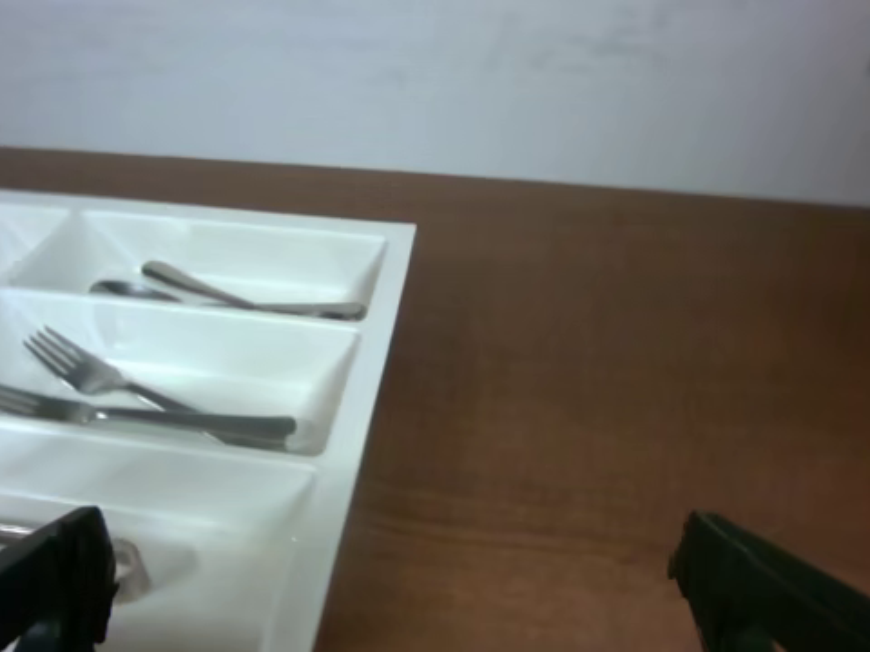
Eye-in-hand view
The straight-line distance between the gripper tips and the utensil seen at [2, 399] is 35.5 centimetres.
